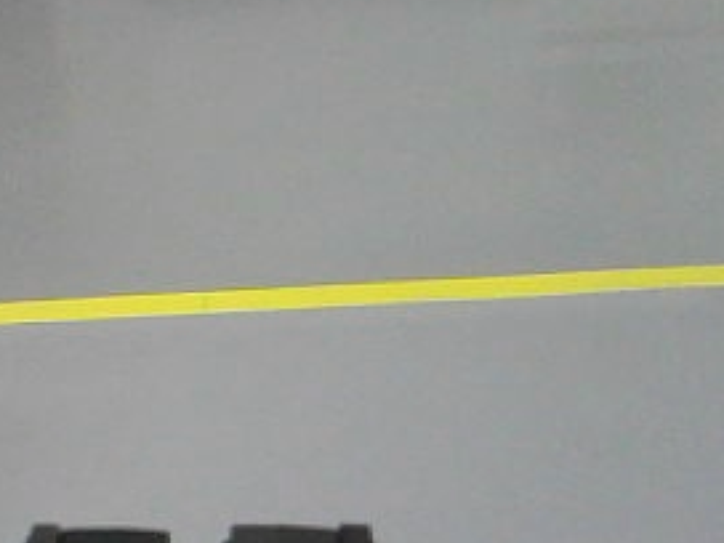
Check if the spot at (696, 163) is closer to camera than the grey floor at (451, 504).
No
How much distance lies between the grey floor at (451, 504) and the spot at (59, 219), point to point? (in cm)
82.3 cm
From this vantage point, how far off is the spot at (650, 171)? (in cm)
209.3 cm
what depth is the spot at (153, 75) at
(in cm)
240.3 cm
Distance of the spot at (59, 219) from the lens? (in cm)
195.2 cm
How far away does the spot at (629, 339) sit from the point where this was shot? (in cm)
170.8 cm
